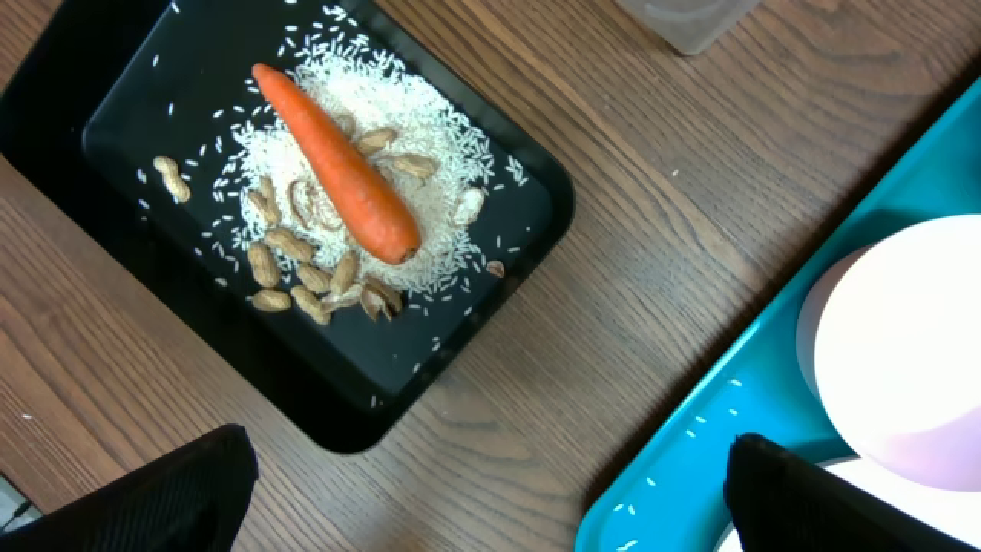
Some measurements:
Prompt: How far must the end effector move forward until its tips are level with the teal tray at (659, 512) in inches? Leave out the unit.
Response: 4.7

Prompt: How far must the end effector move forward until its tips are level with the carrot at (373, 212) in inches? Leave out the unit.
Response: 6.3

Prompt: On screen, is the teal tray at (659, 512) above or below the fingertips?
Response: below

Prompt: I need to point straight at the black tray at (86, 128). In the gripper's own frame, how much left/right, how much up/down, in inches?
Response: 9.7 left; 0.9 up

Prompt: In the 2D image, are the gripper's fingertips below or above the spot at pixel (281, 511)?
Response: above

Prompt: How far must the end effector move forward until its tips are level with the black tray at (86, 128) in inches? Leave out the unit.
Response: 9.3

